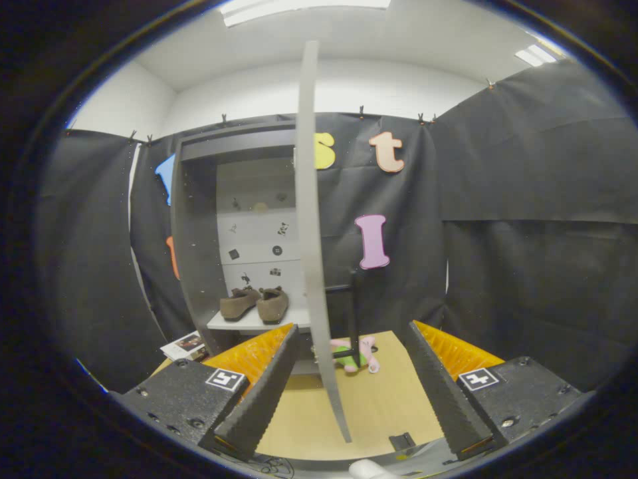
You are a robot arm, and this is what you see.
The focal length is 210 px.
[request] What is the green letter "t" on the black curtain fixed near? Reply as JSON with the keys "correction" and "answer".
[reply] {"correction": "The letter t is orange or peach, not green.", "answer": "It is near the yellow letter s, to the right of it."}
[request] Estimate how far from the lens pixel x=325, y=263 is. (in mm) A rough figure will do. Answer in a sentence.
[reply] Along the camera's viewing axis, pixel x=325, y=263 is 1067 mm out.
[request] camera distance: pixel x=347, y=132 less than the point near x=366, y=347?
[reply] No
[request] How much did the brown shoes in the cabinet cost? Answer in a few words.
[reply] Can't tell from the photo.
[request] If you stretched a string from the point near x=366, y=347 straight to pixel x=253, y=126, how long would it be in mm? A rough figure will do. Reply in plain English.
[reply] Straight-line distance, the point near x=366, y=347 to pixel x=253, y=126: 1055 mm.
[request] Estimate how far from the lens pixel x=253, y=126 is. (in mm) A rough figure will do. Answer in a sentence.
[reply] From the lens, pixel x=253, y=126 is about 512 mm away.
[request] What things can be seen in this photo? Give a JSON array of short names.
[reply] ["grey cabinet with an open door", "pair of brown shoes", "black curtains", "clips", "colourful letters", "wooden table", "pink and green object", "two gripper fingers", "black-and-white square markers", "white wall", "ceiling lights"]
